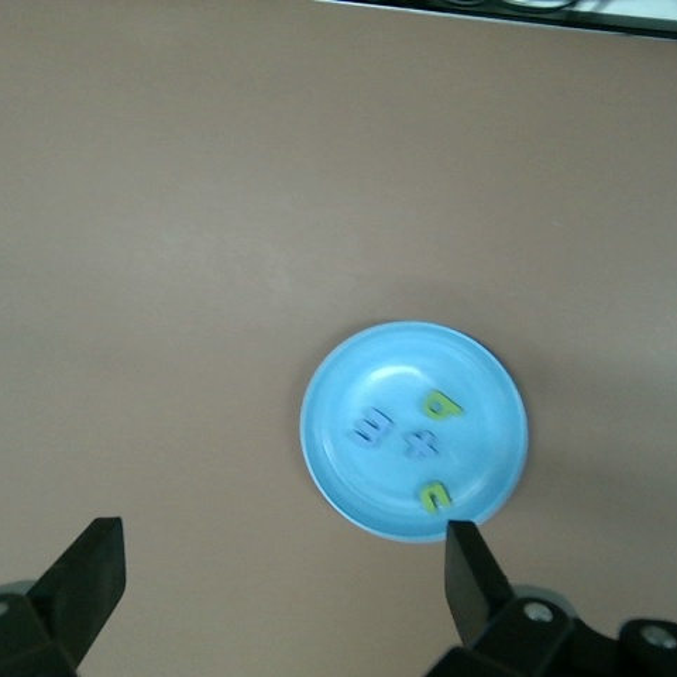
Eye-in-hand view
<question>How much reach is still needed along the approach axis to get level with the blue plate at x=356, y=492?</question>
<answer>About 343 mm.</answer>
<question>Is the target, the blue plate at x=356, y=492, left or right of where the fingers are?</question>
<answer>Right.</answer>
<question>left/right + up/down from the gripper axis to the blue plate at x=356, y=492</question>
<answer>45 mm right, then 108 mm down.</answer>
